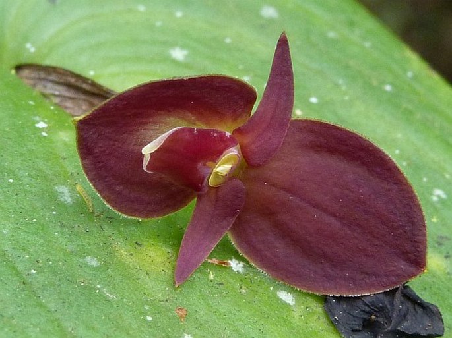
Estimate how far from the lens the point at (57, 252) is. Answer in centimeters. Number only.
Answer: 5.9
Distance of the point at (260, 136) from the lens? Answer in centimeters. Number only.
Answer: 6.1
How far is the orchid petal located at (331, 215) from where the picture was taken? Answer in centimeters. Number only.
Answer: 6.1
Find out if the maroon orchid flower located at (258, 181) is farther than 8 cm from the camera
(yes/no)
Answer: No.
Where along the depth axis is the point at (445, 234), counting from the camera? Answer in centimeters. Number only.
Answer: 7.3
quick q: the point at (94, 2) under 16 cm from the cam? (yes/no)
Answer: Yes.
